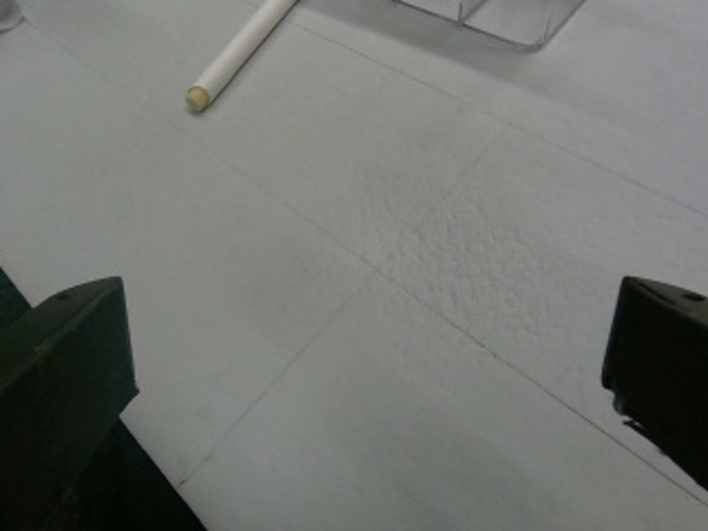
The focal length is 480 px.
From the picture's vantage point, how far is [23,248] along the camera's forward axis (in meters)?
0.22

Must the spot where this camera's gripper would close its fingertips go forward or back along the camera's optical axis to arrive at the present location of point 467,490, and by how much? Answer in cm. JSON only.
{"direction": "forward", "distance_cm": 4.3}

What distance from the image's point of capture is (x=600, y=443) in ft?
0.52

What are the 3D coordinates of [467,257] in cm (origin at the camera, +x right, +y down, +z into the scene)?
(4.4, -0.3, 19.3)

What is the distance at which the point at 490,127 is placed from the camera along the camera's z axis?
22.0 cm

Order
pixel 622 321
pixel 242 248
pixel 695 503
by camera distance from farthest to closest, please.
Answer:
pixel 242 248 > pixel 695 503 > pixel 622 321

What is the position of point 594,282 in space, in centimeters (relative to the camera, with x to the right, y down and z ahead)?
(8.8, 0.6, 18.2)

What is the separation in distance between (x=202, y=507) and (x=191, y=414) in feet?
0.11

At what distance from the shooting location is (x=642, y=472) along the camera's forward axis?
0.502 ft

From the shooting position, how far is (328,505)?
0.517ft

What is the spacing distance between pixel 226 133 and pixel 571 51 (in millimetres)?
172

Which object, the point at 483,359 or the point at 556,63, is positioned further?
the point at 556,63

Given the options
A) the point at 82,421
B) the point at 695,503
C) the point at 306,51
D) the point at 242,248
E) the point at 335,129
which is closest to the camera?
the point at 82,421

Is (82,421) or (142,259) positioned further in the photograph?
(142,259)

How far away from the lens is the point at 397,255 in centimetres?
19.6

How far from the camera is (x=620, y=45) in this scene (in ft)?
0.77

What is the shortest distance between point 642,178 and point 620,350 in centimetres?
13.7

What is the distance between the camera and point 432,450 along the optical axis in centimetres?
16.2

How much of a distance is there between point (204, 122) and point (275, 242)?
86mm

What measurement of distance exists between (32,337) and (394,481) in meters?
0.13

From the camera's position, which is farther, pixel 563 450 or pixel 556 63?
pixel 556 63

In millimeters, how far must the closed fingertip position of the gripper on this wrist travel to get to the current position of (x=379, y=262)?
84

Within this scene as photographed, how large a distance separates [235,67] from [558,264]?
187 mm

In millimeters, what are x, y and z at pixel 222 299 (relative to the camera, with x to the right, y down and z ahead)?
(-55, 14, 197)

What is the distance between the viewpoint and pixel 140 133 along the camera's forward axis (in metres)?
0.25

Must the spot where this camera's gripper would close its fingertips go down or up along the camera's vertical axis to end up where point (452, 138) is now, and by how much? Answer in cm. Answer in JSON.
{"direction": "up", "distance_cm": 6.4}

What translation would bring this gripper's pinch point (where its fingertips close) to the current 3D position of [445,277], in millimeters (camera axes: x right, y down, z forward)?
(34, -2, 77)
